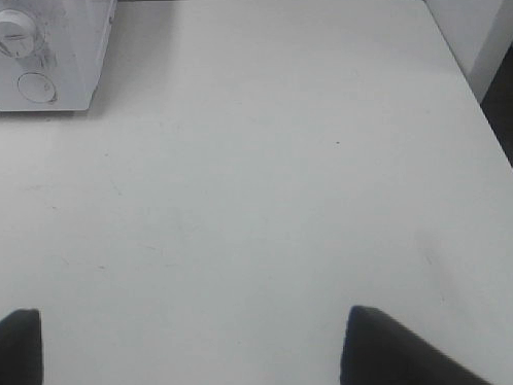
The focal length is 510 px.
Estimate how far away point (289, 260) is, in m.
0.419
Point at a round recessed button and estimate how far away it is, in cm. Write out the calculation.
Location: (35, 86)
Edge pixels: (18, 88), (55, 88)
Size in the image = 55 − 18 = 37 px
Actual size ≈ 3.6 cm
Distance = focal length × actual size / size in the image = 510 × 3.6 / 37 = 49.6 cm
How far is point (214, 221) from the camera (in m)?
0.448
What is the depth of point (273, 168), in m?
0.486
